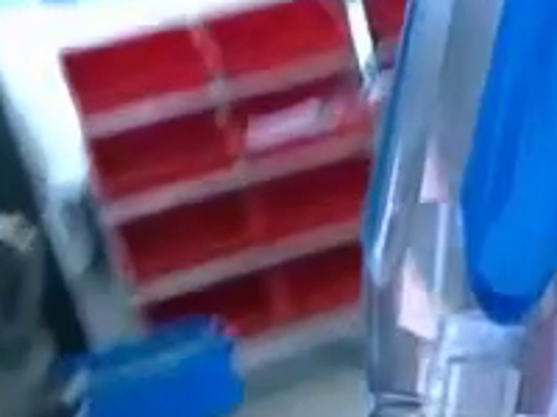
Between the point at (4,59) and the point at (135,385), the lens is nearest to the point at (135,385).
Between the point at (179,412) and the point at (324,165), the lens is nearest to the point at (179,412).
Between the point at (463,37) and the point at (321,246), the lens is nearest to the point at (463,37).
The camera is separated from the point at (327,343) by 375 centimeters.
